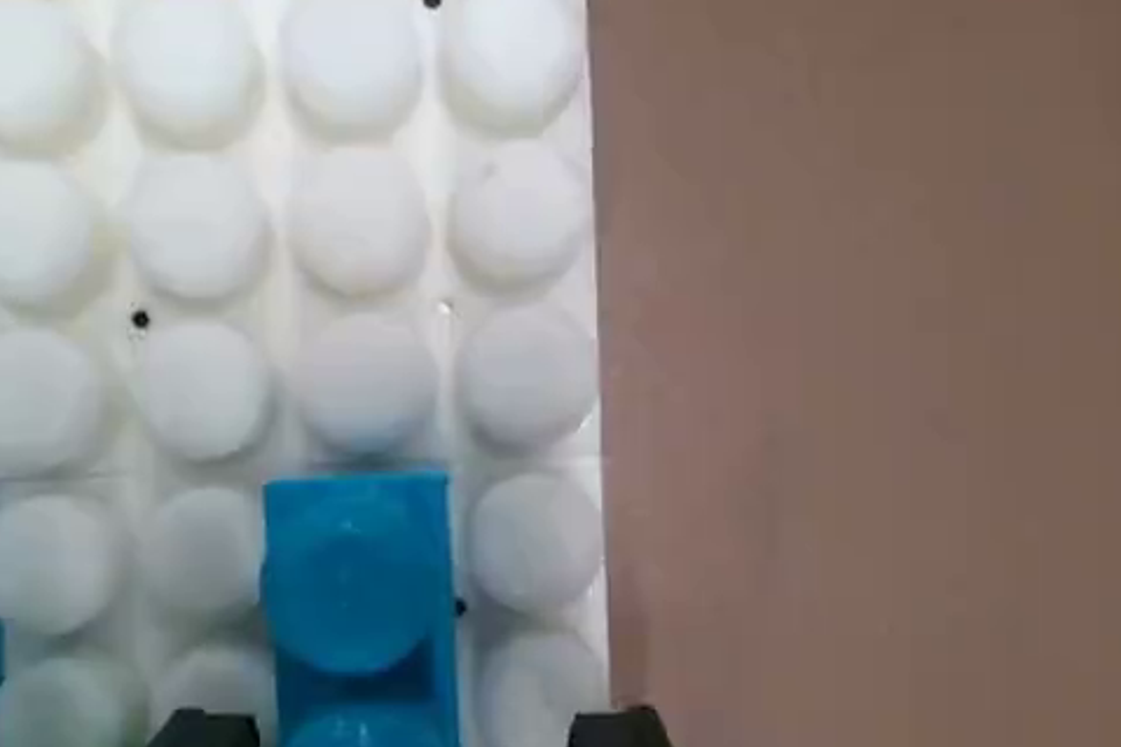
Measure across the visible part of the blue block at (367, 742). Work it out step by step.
Physical size: about 2.9 cm
Edges: (280, 746), (463, 738)
Size in the image = sqrt((463 - 280)^2 + (746 - 738)^2) = 183 px
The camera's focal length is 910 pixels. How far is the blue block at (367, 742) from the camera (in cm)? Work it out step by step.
Depth = focal length * physical size / size in the image = 910 * 2.9 / 183 = 14.4 cm
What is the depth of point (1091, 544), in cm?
21.6
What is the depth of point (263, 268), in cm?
17.9
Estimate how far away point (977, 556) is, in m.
0.21
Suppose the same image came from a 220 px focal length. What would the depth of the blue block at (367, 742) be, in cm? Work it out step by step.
Depth = focal length * physical size / size in the image = 220 * 2.9 / 183 = 3.5 cm
